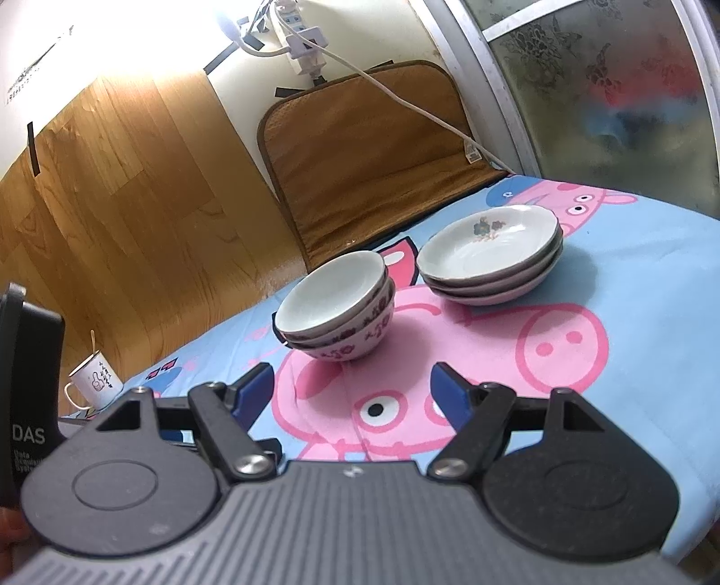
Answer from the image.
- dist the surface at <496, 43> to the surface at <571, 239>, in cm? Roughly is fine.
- 44 cm.
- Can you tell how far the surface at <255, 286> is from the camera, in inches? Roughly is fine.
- 23 in.
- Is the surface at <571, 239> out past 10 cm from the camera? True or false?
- True.
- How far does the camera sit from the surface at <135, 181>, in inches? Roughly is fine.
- 19 in.
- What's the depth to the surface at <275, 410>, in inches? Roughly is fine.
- 10 in.
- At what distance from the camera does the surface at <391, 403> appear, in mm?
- 197 mm.
